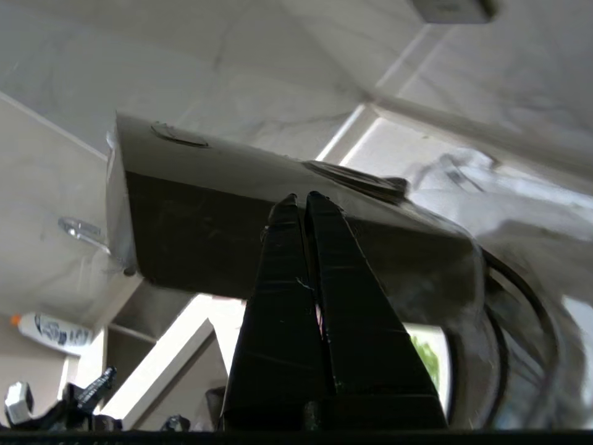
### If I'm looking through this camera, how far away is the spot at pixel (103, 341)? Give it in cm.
~132.7 cm

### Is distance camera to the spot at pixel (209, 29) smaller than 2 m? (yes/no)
Yes

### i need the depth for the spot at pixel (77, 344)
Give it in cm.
~130.4 cm

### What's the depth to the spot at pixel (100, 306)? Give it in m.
~1.379 m

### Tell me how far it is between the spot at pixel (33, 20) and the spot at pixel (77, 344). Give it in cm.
~107.4 cm

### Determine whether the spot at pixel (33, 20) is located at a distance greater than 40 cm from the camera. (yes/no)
Yes

